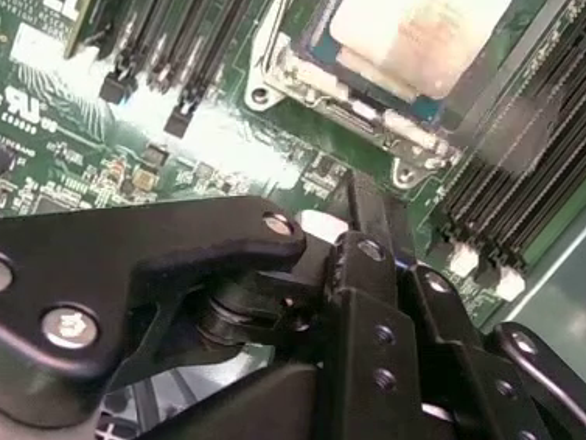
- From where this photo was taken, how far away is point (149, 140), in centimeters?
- Depth: 20.9 centimeters.
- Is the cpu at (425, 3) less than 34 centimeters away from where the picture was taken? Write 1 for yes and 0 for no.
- 1
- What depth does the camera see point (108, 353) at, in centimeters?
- Point (108, 353) sits about 7.0 centimeters away.
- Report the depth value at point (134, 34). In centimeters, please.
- Point (134, 34) sits about 18.8 centimeters away.
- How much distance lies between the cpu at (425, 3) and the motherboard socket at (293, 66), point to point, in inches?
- Around 1.7 inches.
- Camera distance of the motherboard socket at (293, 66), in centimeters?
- It's about 19.2 centimeters away.
